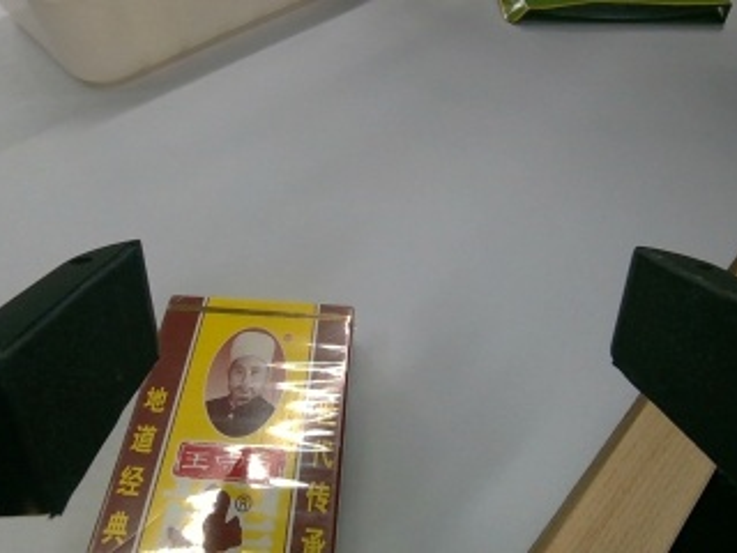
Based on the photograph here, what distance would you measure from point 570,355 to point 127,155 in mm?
209

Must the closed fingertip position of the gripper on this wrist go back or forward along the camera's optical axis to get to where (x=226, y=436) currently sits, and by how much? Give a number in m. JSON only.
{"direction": "forward", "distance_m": 0.019}

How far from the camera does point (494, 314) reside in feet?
0.61

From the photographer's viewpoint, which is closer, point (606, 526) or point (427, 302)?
point (606, 526)

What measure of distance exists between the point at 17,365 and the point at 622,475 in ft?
0.52

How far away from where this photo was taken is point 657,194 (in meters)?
0.23

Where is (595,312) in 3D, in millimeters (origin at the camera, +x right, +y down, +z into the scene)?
(84, 13, 188)

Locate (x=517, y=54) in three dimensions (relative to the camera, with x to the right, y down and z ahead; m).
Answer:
(0.085, -0.128, 0.290)

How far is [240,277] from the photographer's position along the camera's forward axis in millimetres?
191

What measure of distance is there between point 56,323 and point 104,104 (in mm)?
229

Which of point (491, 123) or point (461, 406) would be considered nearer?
point (461, 406)

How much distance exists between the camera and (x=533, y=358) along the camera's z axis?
0.18m

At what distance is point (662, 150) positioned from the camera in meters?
0.24

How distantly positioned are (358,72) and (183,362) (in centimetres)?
19.7

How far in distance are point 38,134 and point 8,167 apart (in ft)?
0.08

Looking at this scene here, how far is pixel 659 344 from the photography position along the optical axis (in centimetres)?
8.7

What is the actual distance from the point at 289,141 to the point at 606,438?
0.594 ft

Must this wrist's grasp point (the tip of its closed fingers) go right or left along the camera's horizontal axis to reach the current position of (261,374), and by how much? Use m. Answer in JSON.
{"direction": "left", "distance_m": 0.036}

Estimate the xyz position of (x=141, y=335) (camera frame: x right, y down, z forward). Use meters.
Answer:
(-0.041, 0.011, 0.088)

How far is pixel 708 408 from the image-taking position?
78 mm

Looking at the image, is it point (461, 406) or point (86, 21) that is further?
point (86, 21)

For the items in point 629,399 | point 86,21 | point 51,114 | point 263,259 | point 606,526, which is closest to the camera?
point 606,526

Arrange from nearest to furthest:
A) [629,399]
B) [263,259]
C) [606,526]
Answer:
[606,526], [629,399], [263,259]

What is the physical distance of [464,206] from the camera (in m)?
0.22

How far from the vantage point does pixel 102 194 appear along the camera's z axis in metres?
0.21

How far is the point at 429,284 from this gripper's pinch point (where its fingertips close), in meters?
0.08

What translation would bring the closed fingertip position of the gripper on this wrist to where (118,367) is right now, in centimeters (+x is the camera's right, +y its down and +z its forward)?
(-4.7, 1.3, -3.0)
